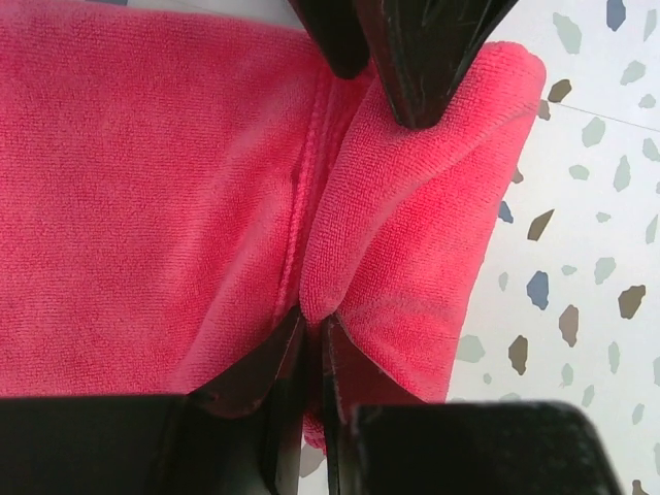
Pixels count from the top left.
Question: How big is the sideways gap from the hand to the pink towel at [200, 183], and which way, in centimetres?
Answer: It comes to 4.0 centimetres left.

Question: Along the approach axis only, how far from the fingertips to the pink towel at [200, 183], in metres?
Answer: 0.033 metres in the pointing direction.

